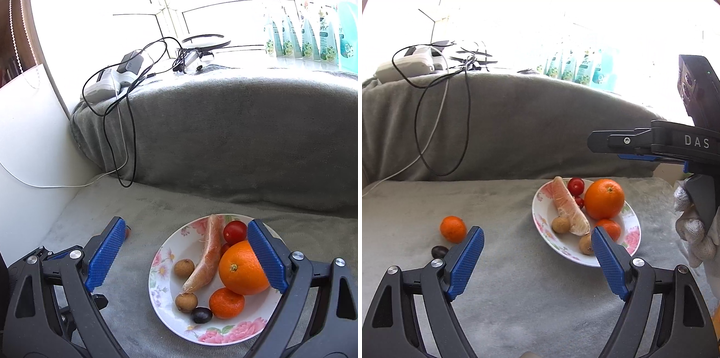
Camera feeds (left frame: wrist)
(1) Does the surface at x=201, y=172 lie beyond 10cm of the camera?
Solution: yes
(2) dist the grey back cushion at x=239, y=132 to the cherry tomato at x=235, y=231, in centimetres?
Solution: ~12.6cm
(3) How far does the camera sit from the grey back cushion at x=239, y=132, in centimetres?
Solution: ~20.4cm
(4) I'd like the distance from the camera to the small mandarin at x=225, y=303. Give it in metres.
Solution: ~0.142m
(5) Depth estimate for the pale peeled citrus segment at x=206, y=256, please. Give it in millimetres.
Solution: ~189mm
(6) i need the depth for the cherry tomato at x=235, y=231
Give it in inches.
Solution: ~7.7in
